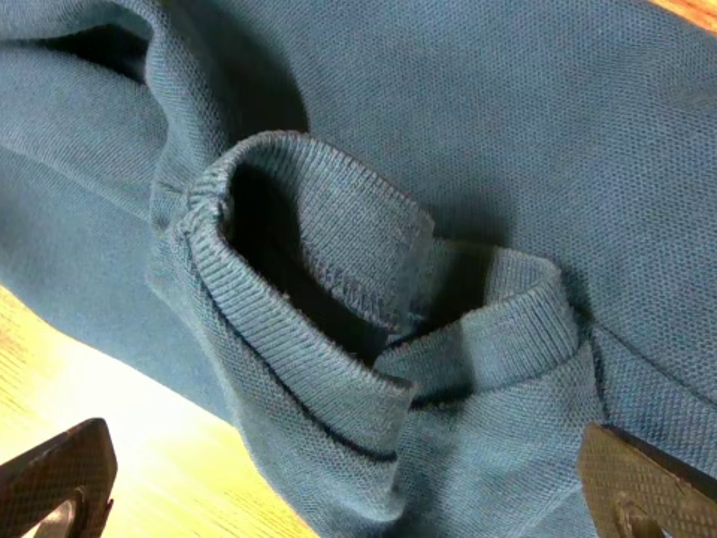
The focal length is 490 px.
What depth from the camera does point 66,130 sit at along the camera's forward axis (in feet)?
0.552

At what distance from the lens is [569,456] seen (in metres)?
0.122

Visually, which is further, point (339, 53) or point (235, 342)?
point (339, 53)

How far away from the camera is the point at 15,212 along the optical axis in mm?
202

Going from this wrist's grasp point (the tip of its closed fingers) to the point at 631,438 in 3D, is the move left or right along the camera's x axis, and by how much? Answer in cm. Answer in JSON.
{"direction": "right", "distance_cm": 4.7}

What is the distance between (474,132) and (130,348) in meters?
0.160

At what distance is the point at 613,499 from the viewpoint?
0.277 feet

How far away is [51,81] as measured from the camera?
0.168m

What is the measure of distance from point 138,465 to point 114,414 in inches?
1.26

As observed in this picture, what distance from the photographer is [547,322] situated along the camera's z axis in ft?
0.380

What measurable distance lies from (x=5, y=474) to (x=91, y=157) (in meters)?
0.129

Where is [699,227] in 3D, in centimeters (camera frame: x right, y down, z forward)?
(7.9, -1.0, 11.2)

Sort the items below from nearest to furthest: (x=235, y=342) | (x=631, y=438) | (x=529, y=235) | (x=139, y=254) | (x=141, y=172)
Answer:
(x=631, y=438) < (x=235, y=342) < (x=529, y=235) < (x=141, y=172) < (x=139, y=254)

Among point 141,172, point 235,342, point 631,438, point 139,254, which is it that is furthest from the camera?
point 139,254

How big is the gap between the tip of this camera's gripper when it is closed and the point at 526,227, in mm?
81

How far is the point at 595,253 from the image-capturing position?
0.416ft

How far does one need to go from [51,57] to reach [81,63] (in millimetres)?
11

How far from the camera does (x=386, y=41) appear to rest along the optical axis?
145 mm

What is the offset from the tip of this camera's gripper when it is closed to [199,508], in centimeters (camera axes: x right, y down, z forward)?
(-8.4, 9.3, 16.0)

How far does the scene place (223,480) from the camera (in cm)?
24.2

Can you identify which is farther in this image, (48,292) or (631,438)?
(48,292)

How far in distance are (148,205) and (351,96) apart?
8.0 centimetres

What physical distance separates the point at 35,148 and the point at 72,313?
0.069 m

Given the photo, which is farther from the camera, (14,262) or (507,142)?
(14,262)

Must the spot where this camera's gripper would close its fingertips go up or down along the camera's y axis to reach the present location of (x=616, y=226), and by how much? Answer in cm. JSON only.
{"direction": "up", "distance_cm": 4.6}

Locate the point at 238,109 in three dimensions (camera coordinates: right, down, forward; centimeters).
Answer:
(-3.9, -5.2, 15.8)

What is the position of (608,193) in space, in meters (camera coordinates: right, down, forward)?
(0.065, -0.020, 0.125)
